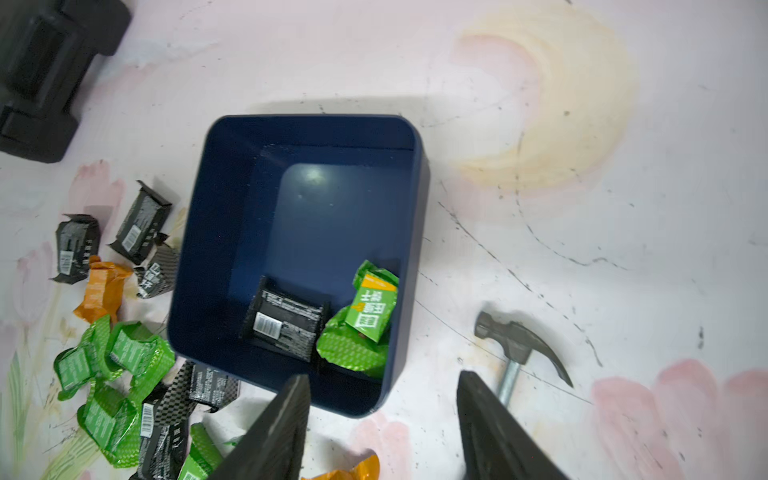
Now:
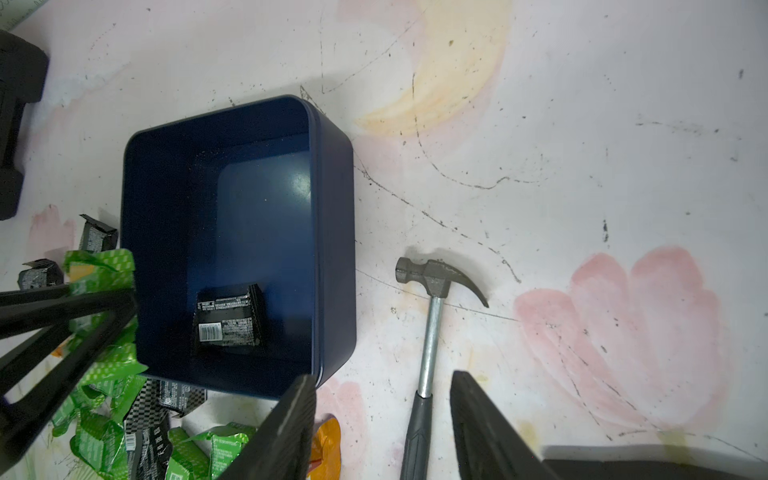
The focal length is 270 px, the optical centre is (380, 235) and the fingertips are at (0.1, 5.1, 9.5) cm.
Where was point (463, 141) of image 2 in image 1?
[564, 212]
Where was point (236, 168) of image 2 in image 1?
[306, 168]
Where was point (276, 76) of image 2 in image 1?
[375, 96]
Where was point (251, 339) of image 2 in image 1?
[308, 354]
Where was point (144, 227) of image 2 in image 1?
[208, 209]
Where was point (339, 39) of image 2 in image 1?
[449, 79]
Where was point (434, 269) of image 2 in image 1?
[518, 333]
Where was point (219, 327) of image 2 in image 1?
[278, 326]
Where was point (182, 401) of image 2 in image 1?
[216, 395]
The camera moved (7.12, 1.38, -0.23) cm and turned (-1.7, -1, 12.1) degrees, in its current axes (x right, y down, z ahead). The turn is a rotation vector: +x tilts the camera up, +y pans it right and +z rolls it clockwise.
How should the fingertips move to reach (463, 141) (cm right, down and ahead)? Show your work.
Match in image 1: (564, 212)
Lens distortion: small
With the camera's turn undone = (564, 212) rotated by (1.7, 1, -12.1) degrees = (562, 164)
Disparity in x = 562 - 463 = 99 px
Pixels from centre = 562 - 380 = 182 px
Depth = (focal length * move right - pixels from centre * move ahead) / disparity = (270 * 7.12 - 182 * (-0.23)) / 99 = (1922.4 - (-41.86)) / 99 = 1964.26 / 99 = 19.8 cm
Right of the camera ≈ 6.1 cm
Down from the camera ≈ -6.4 cm
Offset = (right, down, depth) - fingertips = (6.1, -6.4, 19.8) - (0.1, 5.1, 9.5) = (6.0, -11.5, 10.3) cm
Between the fingers? no
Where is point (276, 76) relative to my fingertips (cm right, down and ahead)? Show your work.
Match in image 1: (375, 96)
Lens distortion: small
With the camera's turn undone = (375, 96) rotated by (1.7, 1, -12.1) degrees = (349, 90)
Disparity in x = 349 - 276 = 73 px
Pixels from centre = 349 - 380 = -31 px
Depth = (focal length * move right - pixels from centre * move ahead) / disparity = (270 * 7.12 - (-31) * (-0.23)) / 73 = (1922.4 - 7.13) / 73 = 1915.27 / 73 = 26.2 cm
Right of the camera ≈ -10.1 cm
Down from the camera ≈ -14.5 cm
Offset = (right, down, depth) - fingertips = (-10.1, -14.5, 26.2) - (0.1, 5.1, 9.5) = (-10.2, -19.6, 16.7) cm
Between the fingers? no
